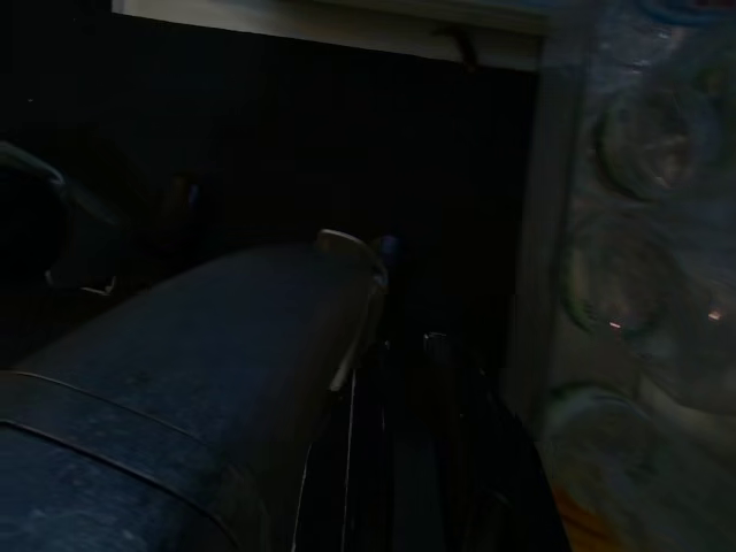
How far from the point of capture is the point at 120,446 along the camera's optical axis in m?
0.089

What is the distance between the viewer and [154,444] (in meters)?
0.090

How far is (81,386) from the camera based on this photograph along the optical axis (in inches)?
3.81

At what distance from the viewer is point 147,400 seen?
0.096 meters

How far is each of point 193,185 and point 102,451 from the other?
2.098 ft

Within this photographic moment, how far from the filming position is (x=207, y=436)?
0.097m

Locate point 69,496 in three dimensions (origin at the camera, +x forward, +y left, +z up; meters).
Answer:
(0.086, 0.055, -0.042)

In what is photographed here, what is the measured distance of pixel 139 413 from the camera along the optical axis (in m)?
0.094

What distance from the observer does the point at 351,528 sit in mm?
64

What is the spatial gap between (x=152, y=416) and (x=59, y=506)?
21 mm

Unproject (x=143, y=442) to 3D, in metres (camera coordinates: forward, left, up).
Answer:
(0.090, 0.044, -0.033)

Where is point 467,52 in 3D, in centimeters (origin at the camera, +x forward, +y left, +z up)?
(64.0, -13.7, 30.1)

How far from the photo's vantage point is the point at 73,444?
0.089 meters

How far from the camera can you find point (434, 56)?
0.650 metres
